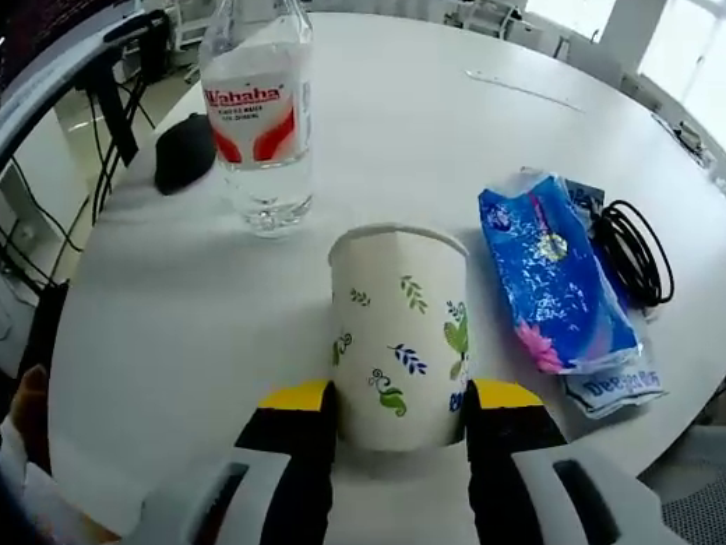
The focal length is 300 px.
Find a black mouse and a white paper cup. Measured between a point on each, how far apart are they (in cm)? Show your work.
Black mouse: pixel (186, 150), depth ≈ 18.3 cm
White paper cup: pixel (399, 275), depth ≈ 10.0 cm
Gap in the image plane ≈ 19.8 cm
Depth gap = 18.3 - 10.0 = 8.3 cm
Total distance = √(gap in the image plane² + depth gap²) = √(19.8² + 8.3²) = 21.5 cm
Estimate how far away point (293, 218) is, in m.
0.177
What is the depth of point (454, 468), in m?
0.118
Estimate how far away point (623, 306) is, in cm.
18.6
